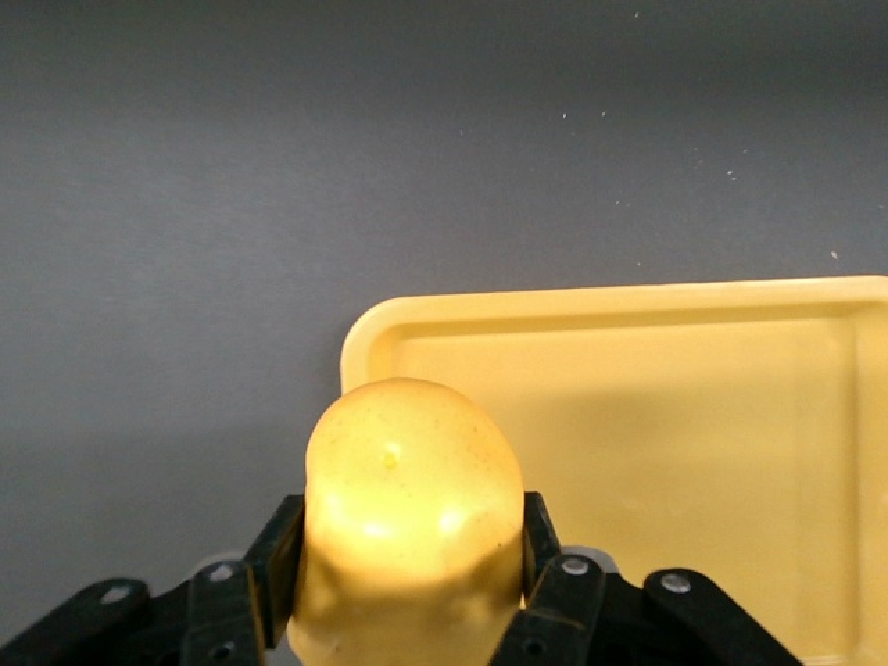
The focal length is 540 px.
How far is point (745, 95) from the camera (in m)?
0.321
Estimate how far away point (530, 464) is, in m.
0.324
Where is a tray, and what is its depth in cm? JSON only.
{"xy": [695, 426], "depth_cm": 32.7}
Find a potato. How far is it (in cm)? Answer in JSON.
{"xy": [411, 562], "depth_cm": 12.3}
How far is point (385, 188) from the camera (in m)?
0.317
